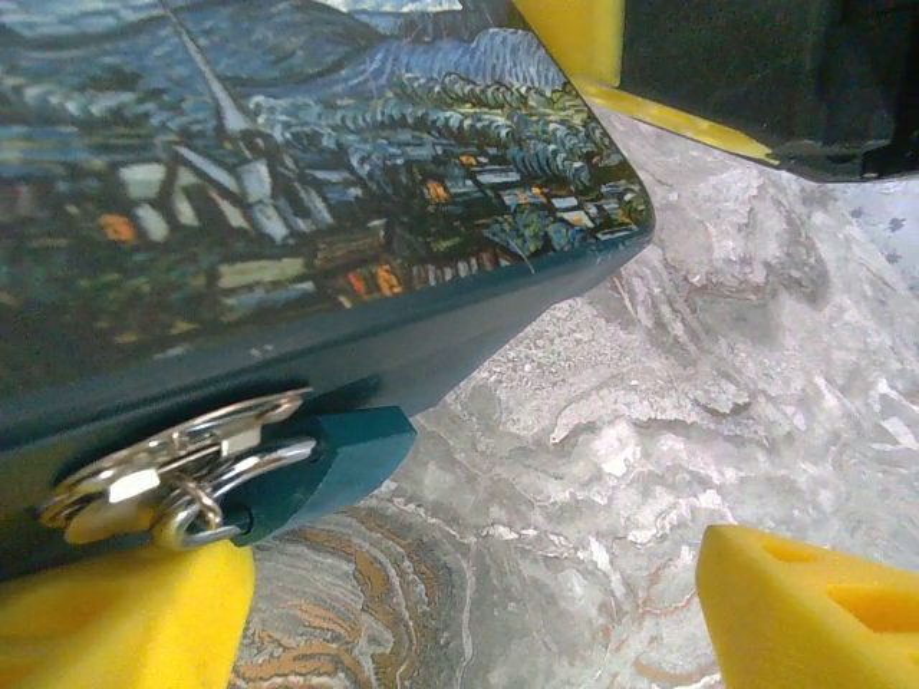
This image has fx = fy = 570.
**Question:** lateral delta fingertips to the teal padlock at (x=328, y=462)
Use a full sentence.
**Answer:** The side-to-side move that centers the gripper on the teal padlock at (x=328, y=462) is 0.02 metres to the left.

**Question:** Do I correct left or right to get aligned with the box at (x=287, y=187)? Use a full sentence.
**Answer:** With respect to the fingers, the box at (x=287, y=187) is located on the left.

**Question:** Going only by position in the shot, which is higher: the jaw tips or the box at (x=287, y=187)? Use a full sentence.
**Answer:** The box at (x=287, y=187) is higher in the shot.

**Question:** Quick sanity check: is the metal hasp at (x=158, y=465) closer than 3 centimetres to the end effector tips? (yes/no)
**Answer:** No.

